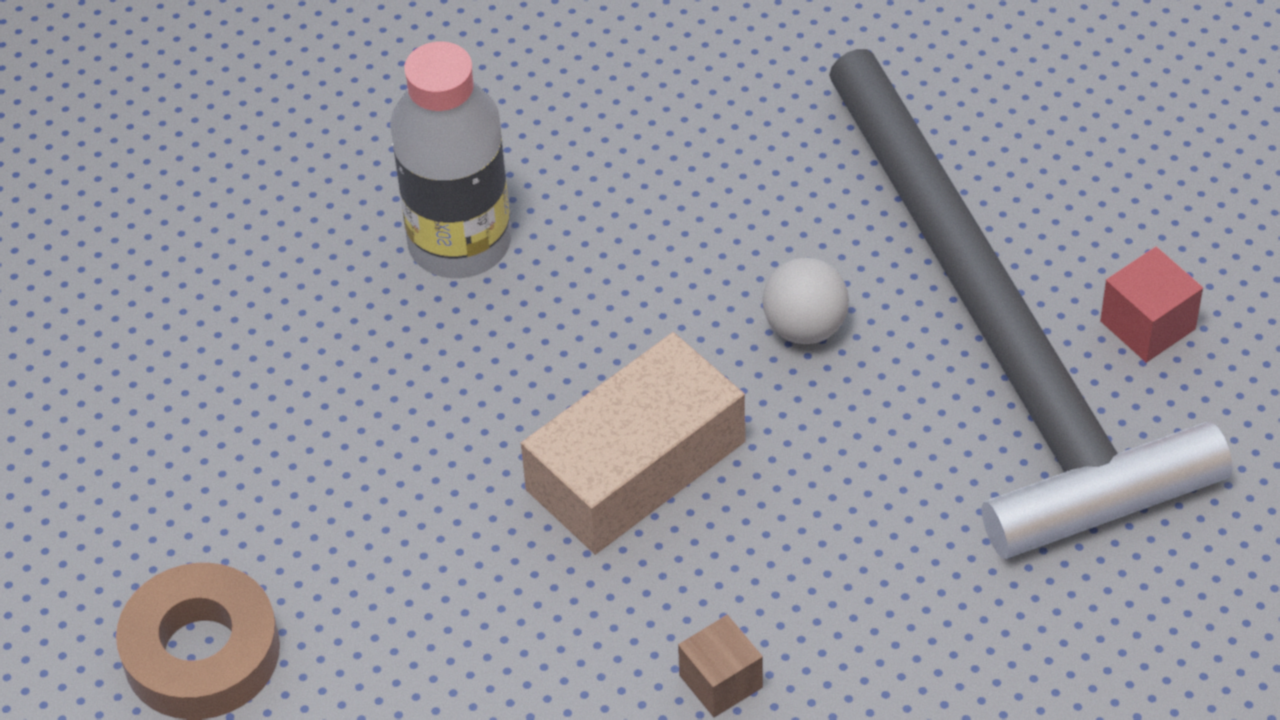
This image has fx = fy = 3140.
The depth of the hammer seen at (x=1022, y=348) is 1.4 metres.
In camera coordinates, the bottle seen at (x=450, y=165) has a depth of 1.4 metres.
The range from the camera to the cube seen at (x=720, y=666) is 1.3 metres.
